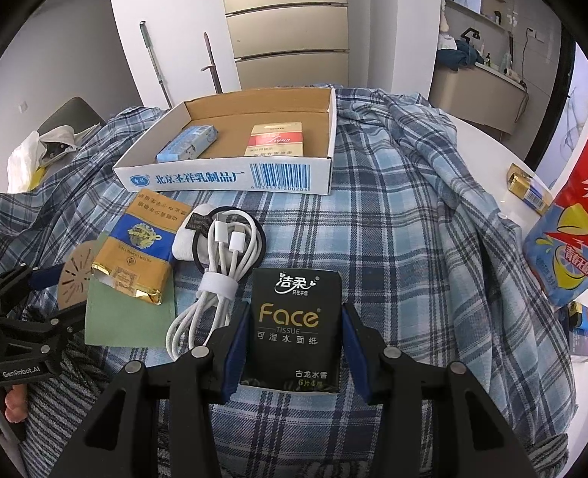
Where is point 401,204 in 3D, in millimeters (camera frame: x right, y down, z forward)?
(94, -31, 189)

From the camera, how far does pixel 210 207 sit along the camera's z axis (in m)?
0.166

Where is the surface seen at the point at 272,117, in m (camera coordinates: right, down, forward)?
(-0.030, -0.173, 0.299)

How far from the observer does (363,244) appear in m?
0.168

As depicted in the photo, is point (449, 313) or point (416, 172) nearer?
point (449, 313)

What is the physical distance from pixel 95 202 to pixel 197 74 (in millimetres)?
1539

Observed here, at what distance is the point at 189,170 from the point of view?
0.192 meters

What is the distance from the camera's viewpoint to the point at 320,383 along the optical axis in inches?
3.62

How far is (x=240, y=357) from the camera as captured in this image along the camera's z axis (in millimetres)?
86

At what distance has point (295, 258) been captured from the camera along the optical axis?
0.544 feet

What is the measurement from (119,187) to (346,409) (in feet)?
1.146

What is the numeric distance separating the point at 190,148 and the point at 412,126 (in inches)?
9.90

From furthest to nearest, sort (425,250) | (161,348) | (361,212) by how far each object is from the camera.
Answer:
(361,212)
(425,250)
(161,348)

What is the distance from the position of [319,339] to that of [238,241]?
0.283 feet

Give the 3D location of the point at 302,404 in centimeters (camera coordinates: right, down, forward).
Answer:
(0.5, 9.3, 10.7)

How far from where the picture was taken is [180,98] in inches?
53.83

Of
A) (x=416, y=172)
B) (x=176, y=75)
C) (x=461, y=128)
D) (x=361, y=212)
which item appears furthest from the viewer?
(x=176, y=75)

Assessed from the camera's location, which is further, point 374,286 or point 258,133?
point 258,133

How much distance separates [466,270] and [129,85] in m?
3.888

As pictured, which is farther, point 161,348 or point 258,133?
point 258,133

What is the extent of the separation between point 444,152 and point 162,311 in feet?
0.903

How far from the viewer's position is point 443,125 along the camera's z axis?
0.759ft

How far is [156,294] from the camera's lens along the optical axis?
133 mm
